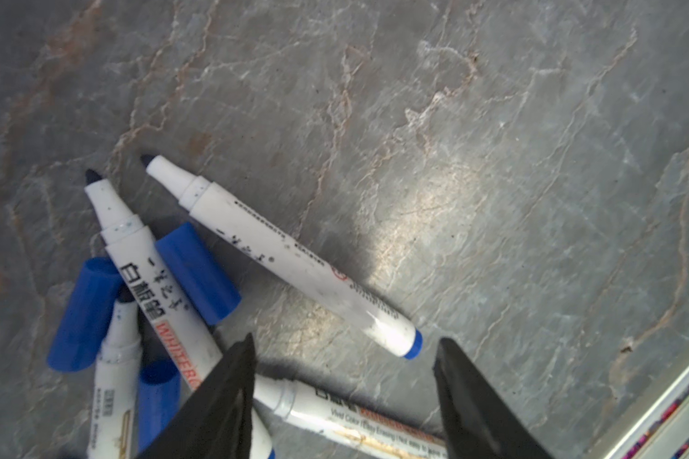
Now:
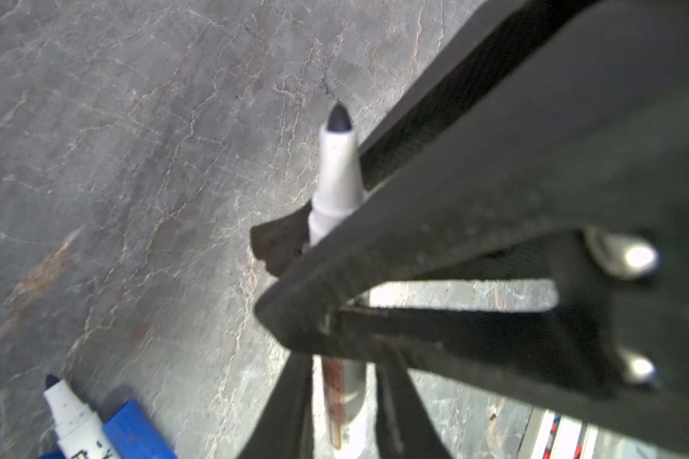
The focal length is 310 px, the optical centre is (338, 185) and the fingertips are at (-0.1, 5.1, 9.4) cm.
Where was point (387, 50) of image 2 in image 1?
out of view
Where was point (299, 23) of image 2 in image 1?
out of view
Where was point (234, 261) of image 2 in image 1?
[322, 73]
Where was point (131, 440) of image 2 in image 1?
[188, 267]
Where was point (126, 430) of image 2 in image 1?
[182, 254]
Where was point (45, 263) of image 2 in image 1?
[74, 23]
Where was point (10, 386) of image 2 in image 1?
[51, 174]
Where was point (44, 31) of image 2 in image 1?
out of view
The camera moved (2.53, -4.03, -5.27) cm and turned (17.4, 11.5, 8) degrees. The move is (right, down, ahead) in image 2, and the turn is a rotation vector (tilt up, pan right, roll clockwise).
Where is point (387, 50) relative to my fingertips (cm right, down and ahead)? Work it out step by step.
Same point in image 1: out of view, so can't triangulate
Depth ≈ 24.0 cm
Right of the camera ≈ 3.8 cm
Down from the camera ≈ -9.7 cm
Offset = (right, down, depth) − fingertips = (3.8, -9.7, 24.0) − (-0.1, 5.1, 9.4) = (3.9, -14.8, 14.6) cm
Is that point where the fingertips would close? no
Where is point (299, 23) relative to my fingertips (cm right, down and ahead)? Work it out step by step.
Same point in image 1: out of view, so can't triangulate
Depth ≈ 21.5 cm
Right of the camera ≈ -2.7 cm
Down from the camera ≈ -10.5 cm
Offset = (right, down, depth) − fingertips = (-2.7, -10.5, 21.5) − (-0.1, 5.1, 9.4) = (-2.6, -15.6, 12.1) cm
Is that point where the fingertips would close? no
